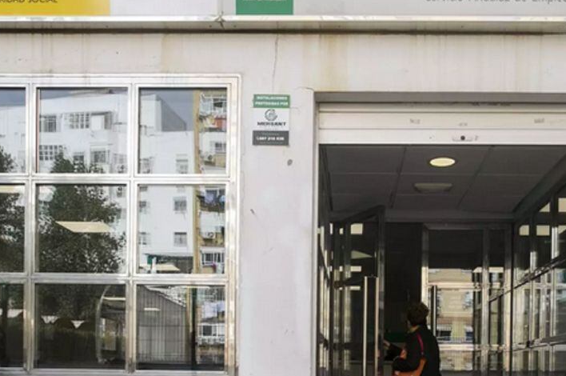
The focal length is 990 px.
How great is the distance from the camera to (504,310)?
11927 mm

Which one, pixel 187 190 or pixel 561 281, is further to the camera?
pixel 561 281

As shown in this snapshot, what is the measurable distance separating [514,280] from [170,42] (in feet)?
19.0

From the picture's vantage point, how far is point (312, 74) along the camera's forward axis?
7.36m

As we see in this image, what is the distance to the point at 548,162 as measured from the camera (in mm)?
8831

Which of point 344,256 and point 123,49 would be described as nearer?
point 123,49

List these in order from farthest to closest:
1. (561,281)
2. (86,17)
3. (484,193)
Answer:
(484,193) → (561,281) → (86,17)

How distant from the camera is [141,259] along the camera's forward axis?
7.42 meters

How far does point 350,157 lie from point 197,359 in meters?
2.48

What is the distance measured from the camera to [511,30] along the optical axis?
727 cm

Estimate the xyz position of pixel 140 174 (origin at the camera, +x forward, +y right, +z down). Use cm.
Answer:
(745, -107, -10)

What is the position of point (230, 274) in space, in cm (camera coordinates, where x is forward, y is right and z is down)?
(729, -39, 64)

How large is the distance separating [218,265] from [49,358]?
4.75ft

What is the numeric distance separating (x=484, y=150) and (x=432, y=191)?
93.6 inches

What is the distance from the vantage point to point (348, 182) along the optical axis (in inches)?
401

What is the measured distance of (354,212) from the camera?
1141 cm

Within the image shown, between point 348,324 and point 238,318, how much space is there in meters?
2.99

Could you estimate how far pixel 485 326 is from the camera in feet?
42.0

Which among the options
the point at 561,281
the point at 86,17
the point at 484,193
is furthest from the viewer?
the point at 484,193

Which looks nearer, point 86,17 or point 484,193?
point 86,17

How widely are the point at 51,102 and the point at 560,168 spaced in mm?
4535

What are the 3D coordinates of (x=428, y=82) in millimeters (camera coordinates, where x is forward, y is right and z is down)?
(7332, 1077, -781)

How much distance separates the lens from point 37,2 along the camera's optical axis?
23.9 ft
